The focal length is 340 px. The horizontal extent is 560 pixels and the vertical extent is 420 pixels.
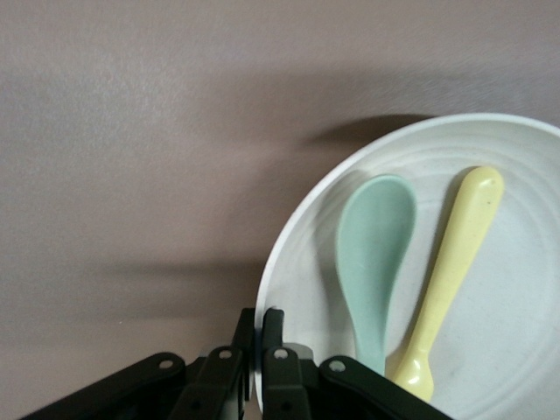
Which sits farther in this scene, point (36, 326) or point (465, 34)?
point (36, 326)

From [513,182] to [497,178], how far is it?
0.042 ft

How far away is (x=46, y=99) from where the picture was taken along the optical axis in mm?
149

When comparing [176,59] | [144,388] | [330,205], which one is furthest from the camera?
[330,205]

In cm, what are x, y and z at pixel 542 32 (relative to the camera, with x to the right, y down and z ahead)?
(11.8, -8.2, 15.2)

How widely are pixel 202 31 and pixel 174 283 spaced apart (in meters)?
0.12

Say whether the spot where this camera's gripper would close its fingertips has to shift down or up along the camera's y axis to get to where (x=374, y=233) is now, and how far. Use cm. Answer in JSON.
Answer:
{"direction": "up", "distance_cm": 5.2}

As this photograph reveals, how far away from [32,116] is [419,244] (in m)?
0.20

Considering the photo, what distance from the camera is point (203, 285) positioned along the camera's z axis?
18.0cm

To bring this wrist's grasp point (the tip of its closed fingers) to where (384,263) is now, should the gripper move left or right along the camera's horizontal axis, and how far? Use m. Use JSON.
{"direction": "right", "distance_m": 0.063}

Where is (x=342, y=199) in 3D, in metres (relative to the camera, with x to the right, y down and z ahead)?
(0.030, -0.007, 0.169)

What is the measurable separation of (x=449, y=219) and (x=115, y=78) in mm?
175

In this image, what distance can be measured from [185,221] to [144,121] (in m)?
0.05

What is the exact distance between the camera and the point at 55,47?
144 mm

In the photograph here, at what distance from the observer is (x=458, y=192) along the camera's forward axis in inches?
6.75

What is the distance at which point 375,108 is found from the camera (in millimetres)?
158

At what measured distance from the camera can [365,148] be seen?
0.15 m

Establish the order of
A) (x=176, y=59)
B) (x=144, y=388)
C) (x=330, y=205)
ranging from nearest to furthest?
(x=144, y=388), (x=176, y=59), (x=330, y=205)

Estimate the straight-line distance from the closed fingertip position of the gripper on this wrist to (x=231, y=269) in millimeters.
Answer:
39

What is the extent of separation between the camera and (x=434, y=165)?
166mm

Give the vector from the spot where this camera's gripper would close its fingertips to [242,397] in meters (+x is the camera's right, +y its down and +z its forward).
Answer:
(-0.005, 0.006, -0.039)

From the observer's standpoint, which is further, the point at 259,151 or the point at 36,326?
the point at 36,326

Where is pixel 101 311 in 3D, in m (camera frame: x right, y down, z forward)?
(-0.097, 0.053, 0.181)

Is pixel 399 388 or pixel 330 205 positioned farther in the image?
pixel 330 205

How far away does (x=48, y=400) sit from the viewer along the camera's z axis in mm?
196

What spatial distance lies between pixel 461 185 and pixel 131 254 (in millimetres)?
171

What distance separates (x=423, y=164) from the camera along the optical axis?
0.541ft
